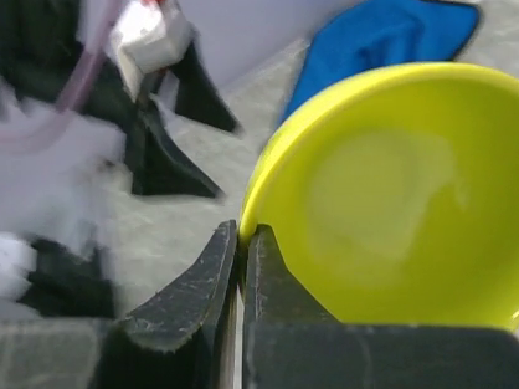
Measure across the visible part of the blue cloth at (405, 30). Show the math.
Actual size ≈ 26.1 cm
Endpoints: (301, 68), (473, 6)
Size in the image = √((473 − 301)² + (68 − 6)²) = 183 px
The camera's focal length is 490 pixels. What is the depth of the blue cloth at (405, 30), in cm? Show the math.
Distance from the camera = focal length × actual size ÷ size in the image = 490 × 26.1 ÷ 183 = 69.9 cm
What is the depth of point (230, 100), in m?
0.829
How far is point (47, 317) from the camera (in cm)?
63.4
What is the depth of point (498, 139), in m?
0.155
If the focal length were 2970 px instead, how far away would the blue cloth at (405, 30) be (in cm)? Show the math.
Distance from the camera = focal length × actual size ÷ size in the image = 2970 × 26.1 ÷ 183 = 423.6 cm
